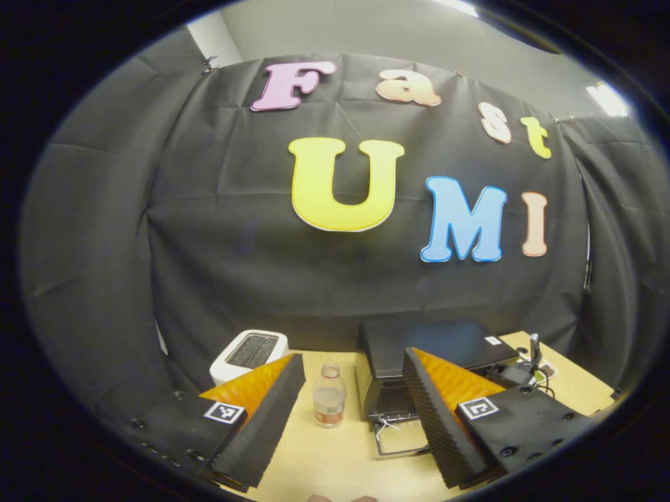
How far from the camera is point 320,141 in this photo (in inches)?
24.59

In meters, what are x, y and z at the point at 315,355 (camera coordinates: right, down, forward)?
(-0.071, 0.400, 0.673)

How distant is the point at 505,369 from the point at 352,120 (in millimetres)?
917

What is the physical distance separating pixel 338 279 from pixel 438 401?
1.967 feet

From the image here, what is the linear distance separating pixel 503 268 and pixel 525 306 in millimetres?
294

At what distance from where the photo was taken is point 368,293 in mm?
674

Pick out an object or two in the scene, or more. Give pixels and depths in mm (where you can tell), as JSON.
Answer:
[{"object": "bright ceiling light", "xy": [608, 101]}, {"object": "plain pale wall", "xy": [347, 28]}, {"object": "light wooden table", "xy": [332, 460]}, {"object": "booth wall", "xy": [263, 265], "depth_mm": 654}]

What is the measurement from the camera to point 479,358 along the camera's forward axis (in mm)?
341

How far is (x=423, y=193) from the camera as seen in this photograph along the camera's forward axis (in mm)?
655

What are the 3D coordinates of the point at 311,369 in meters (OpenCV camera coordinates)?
(-0.077, 0.414, 0.594)

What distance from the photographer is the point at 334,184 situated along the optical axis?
0.645 metres

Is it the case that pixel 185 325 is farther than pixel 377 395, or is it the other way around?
pixel 185 325

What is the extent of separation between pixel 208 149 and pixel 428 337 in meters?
0.929

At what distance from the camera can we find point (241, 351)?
43.4cm

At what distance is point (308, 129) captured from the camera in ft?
2.055

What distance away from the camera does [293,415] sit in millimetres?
390

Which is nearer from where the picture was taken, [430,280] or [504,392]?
[504,392]
